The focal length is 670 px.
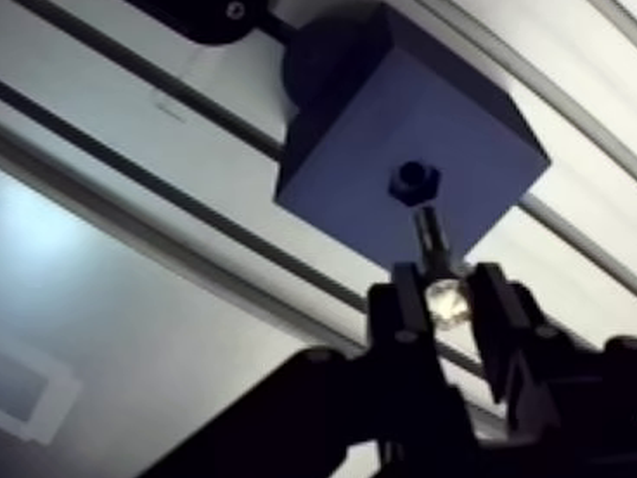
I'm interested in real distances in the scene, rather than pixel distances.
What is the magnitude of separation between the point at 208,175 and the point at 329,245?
7.1cm

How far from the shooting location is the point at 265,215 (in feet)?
1.087

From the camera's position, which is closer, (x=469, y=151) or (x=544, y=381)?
(x=544, y=381)

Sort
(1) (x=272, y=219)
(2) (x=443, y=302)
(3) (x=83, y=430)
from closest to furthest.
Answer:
(2) (x=443, y=302), (1) (x=272, y=219), (3) (x=83, y=430)

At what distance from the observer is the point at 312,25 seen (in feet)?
0.897

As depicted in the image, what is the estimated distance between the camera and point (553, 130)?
30.1 cm

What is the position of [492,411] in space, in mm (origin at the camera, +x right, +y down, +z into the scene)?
(111, 110, 405)

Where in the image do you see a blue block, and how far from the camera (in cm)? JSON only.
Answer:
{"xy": [409, 155], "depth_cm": 23.4}

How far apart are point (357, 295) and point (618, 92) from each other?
0.172 m

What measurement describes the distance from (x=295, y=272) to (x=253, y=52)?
4.76 inches

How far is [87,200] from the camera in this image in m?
0.325

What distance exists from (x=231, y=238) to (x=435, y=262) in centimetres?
17.7

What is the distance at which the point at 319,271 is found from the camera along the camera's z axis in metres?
0.355

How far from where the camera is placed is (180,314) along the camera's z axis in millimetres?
352

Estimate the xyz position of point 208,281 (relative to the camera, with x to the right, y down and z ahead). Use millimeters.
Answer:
(-57, 22, 344)

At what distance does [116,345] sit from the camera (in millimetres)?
366

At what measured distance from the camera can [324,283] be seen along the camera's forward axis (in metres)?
0.357

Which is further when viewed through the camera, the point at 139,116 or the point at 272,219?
the point at 272,219
